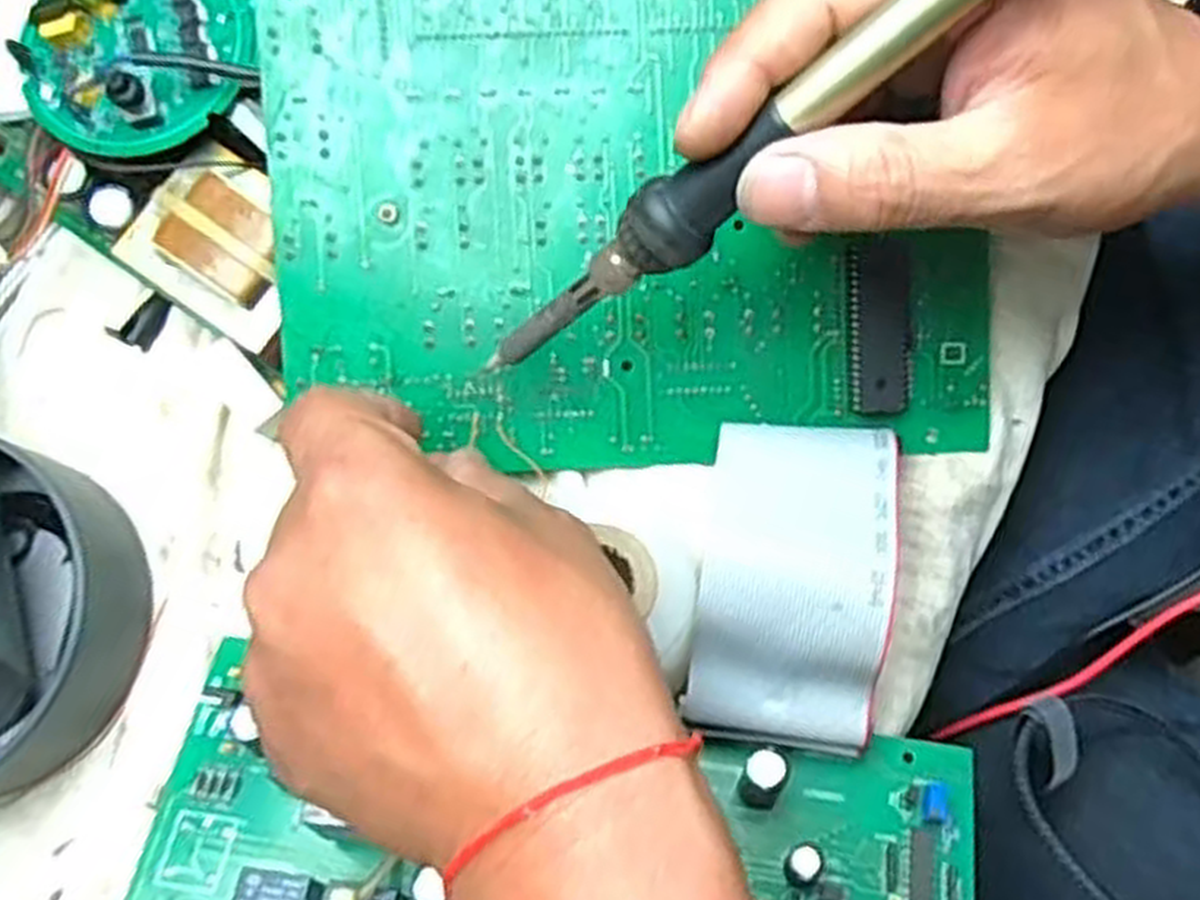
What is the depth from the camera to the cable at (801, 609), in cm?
29.3
